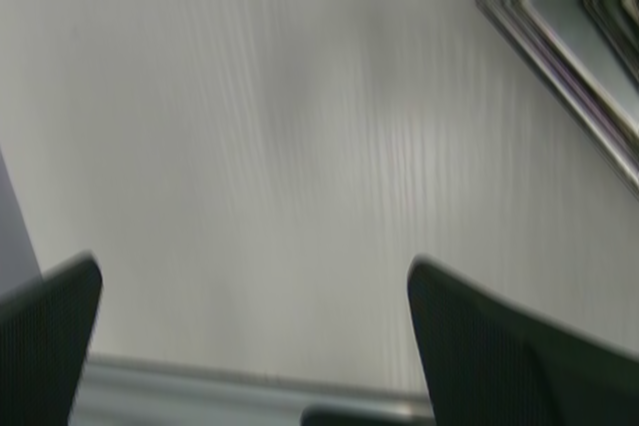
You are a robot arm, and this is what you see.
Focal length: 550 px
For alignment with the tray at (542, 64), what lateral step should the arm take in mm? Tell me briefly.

107 mm right to line up with the tray at (542, 64).

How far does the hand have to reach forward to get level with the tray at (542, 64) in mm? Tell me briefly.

The tray at (542, 64): 87 mm.

